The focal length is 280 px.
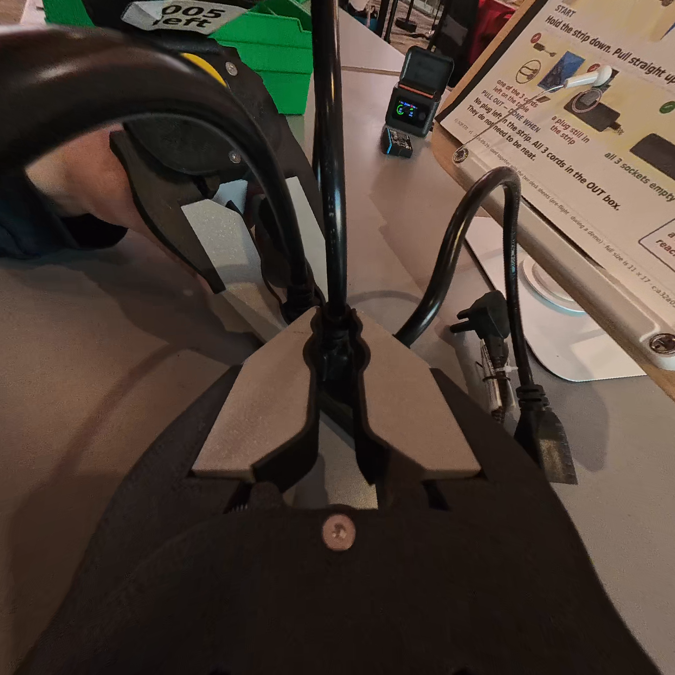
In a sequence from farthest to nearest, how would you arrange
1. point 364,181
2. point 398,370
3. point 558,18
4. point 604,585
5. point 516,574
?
point 364,181 → point 558,18 → point 604,585 → point 398,370 → point 516,574

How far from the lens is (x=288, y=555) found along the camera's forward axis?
1.84 inches

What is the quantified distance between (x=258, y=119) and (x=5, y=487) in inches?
8.85

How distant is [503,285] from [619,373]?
0.127 meters

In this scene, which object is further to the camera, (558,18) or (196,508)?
(558,18)

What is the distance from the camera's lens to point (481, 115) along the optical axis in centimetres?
24.0

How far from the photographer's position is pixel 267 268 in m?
0.207

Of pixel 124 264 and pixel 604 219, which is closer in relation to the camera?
pixel 604 219

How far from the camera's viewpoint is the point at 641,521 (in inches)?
7.52

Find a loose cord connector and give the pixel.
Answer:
(544, 442)

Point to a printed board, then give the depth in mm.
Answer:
(584, 146), 194 mm

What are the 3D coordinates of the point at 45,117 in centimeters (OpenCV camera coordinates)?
(-3.8, -2.9, 3.7)

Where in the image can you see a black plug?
[334,356]

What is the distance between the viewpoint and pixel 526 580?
44 millimetres

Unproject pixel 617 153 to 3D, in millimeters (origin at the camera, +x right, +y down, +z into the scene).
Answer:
(181, -119, 183)

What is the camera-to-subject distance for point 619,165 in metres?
0.182

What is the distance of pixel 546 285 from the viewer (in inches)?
11.77

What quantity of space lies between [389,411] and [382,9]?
179.02 inches

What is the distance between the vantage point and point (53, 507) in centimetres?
14.1

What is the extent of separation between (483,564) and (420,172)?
464 mm
